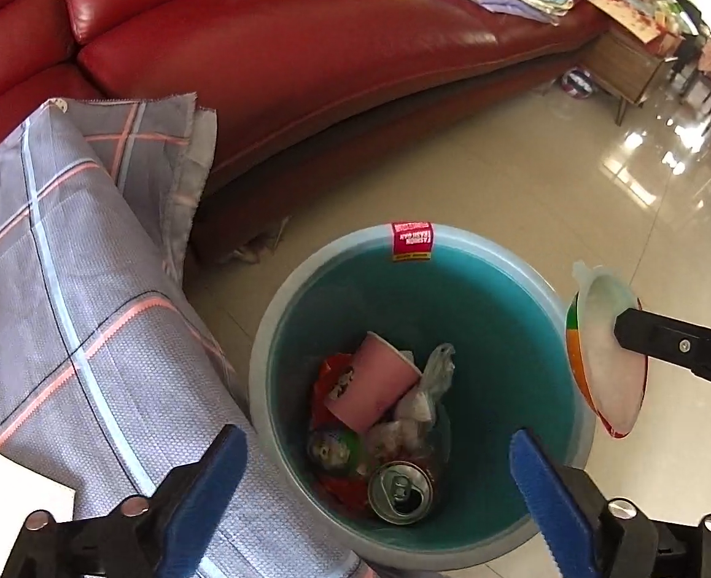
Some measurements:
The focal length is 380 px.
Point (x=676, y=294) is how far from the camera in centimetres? 85.6cm
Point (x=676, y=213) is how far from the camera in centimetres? 107.5cm
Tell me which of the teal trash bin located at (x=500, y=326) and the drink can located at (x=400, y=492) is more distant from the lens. The teal trash bin
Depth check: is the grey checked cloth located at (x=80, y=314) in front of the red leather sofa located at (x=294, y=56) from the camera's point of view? Yep
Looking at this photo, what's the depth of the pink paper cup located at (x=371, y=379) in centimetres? 34.6cm
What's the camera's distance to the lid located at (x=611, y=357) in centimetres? 13.5cm
